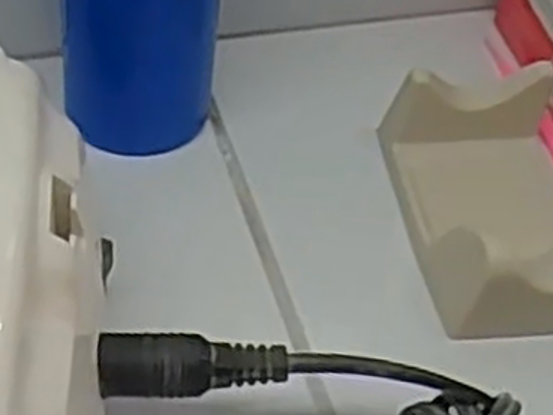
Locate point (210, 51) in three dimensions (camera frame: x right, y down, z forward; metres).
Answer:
(-0.022, -0.050, 0.343)

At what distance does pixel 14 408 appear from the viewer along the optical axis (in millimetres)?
200

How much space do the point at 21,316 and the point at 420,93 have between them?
0.17m

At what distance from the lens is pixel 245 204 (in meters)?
0.33

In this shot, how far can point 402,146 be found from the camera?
0.35 m

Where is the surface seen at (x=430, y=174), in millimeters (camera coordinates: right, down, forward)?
(46, -10, 337)

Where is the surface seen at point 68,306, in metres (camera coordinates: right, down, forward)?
(-0.045, 0.021, 0.222)

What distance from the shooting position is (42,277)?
8.55 inches

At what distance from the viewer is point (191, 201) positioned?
33.1 cm

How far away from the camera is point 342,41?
1.515ft

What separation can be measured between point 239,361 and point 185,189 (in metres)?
0.10

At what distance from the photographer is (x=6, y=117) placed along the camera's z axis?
231 mm

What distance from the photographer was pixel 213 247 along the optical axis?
12.53 inches

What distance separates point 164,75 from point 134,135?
2.3cm

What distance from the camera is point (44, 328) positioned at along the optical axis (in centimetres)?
21.3
